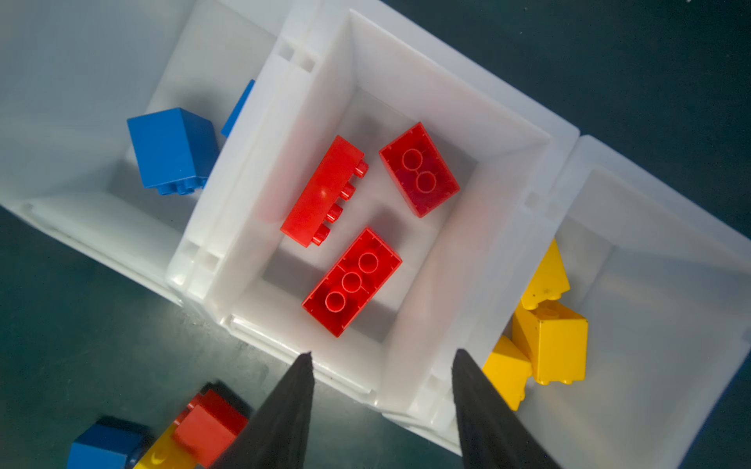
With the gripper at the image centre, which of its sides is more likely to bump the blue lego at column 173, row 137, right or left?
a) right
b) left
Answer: b)
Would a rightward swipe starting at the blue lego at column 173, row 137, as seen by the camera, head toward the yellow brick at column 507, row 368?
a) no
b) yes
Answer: b)
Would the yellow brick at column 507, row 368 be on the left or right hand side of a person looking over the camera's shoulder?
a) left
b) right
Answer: b)
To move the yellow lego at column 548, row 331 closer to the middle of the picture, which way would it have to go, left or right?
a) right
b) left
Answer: b)
